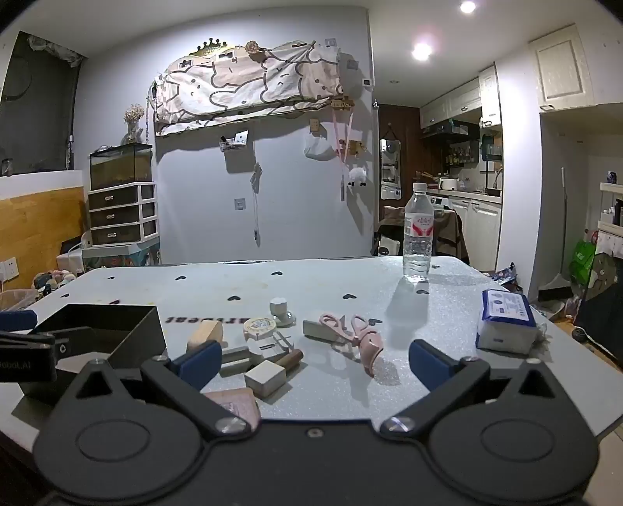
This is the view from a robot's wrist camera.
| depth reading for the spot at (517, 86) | 1.260 m |
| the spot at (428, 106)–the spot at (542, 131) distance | 1.985 m |
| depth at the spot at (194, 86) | 1.127 m |
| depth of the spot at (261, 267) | 0.761 m |
